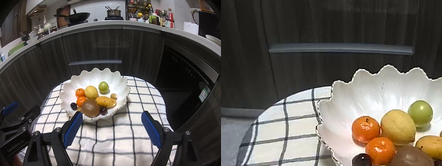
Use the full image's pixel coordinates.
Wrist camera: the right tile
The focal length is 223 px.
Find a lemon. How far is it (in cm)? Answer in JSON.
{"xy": [397, 126], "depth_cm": 33.7}
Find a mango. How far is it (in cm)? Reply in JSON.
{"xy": [435, 147], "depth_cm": 30.9}
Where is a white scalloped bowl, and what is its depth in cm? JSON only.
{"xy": [376, 87], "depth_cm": 45.2}
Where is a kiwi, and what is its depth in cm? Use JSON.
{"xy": [411, 165], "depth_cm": 28.1}
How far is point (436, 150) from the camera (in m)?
0.308
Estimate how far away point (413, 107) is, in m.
0.380
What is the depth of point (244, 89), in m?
1.037
